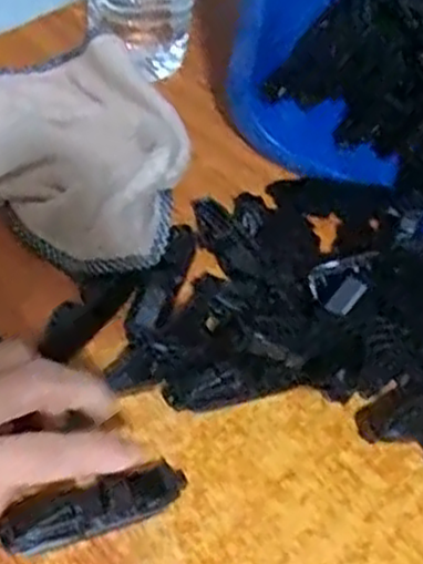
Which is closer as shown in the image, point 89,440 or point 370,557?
point 89,440

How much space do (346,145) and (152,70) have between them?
0.146 meters

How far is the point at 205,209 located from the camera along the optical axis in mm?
466

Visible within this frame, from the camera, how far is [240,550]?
1.173ft

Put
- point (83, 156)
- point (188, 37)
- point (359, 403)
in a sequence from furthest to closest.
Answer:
point (188, 37) → point (83, 156) → point (359, 403)

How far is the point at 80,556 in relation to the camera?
0.346m

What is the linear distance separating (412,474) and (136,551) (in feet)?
0.432

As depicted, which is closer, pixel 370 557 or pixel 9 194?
pixel 370 557

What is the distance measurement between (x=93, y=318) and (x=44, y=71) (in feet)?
0.665

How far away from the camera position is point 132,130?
19.01 inches

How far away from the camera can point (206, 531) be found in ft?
1.180

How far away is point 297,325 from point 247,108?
6.64 inches

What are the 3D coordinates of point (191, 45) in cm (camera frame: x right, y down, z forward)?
(-1.4, -16.5, 56.2)

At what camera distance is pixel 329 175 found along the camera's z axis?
523 mm

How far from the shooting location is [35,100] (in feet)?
1.670

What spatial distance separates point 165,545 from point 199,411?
0.066m

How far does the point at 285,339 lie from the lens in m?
0.393

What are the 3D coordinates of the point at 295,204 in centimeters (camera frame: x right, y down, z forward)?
(4.9, -4.6, 48.8)

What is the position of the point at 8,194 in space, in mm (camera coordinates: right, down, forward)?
(-113, -49, 448)

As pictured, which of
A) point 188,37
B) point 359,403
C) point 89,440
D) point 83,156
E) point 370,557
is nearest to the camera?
point 89,440

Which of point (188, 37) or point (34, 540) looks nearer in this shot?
point (34, 540)

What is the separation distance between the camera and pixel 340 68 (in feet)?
1.768

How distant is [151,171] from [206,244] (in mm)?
53
